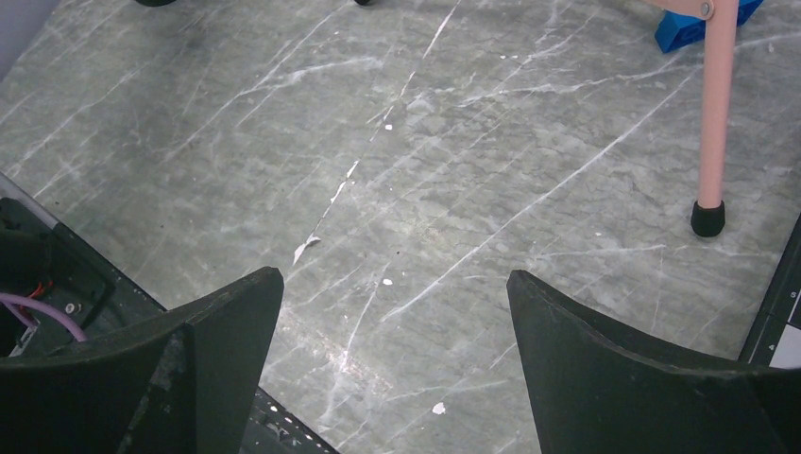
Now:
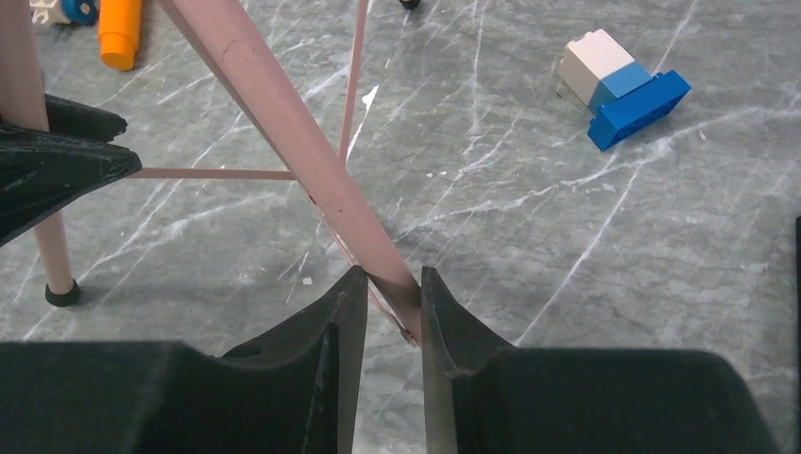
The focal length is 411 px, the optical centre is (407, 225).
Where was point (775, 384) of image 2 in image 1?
[757, 263]
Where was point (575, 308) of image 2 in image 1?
[600, 178]
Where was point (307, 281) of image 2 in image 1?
[388, 127]
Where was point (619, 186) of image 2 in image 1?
[670, 85]
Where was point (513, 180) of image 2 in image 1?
[574, 69]
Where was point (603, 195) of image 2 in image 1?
[652, 91]
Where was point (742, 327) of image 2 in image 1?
[745, 216]
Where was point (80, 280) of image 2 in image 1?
[226, 106]
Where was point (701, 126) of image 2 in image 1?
[773, 39]
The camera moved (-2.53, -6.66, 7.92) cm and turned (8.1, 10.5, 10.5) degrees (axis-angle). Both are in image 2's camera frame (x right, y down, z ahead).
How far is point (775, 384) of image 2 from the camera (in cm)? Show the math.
In image 1: (757, 263)
Lens distortion: small
With the camera's turn undone = (757, 263) rotated by (-8.1, -10.5, -10.5) degrees = (653, 263)
Parallax in x = 653 - 775 = -122 px
Pixels from centre = 653 - 407 = 246 px
Depth = (focal length * move right - pixels from centre * move ahead) / parallax = (411 * (-2.53) - 246 * 7.92) / (-122) = (-1039.83 - 1948.32) / (-122) = -2988.15 / (-122) = 24.5 cm
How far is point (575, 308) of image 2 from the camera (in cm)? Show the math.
In image 1: (600, 178)
Lens distortion: small
With the camera's turn undone = (600, 178) rotated by (-8.1, -10.5, -10.5) degrees = (508, 212)
Parallax in y = 212 - 308 = -96 px
Pixels from centre = 212 - 225 = -13 px
Depth = (focal length * move down - pixels from centre * move ahead) / parallax = (411 * (-6.66) - (-13) * 7.92) / (-96) = (-2737.26 - (-102.96)) / (-96) = -2634.3 / (-96) = 27.4 cm
